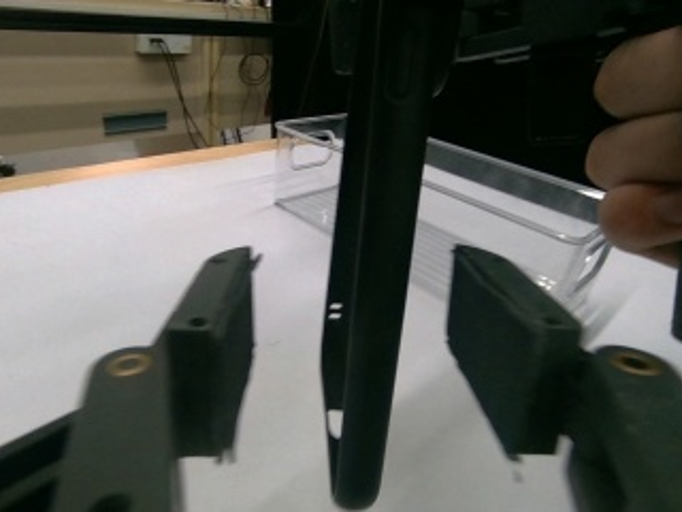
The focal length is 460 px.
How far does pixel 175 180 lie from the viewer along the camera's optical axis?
0.443m

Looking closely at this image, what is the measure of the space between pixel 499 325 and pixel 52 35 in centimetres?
149.2

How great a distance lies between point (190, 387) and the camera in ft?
0.234

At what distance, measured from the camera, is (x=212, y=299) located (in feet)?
0.259

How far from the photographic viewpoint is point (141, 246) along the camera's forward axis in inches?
12.91

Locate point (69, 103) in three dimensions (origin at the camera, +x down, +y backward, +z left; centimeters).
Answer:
(-44.7, -129.2, 79.7)

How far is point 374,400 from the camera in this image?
9.6cm

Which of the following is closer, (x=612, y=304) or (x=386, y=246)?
(x=386, y=246)

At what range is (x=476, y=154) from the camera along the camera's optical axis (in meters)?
0.376

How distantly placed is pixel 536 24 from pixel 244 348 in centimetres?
12.2

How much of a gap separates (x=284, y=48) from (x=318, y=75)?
148 millimetres

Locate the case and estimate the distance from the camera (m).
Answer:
[369,244], 0.086 m

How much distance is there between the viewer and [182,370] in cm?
7.1

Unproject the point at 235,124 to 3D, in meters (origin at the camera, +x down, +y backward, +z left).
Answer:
(-0.494, -1.719, 0.400)

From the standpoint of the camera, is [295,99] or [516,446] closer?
[516,446]

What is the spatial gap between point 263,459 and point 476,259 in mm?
138

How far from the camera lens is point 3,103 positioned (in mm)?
1173

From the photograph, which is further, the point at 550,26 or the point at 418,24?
the point at 550,26
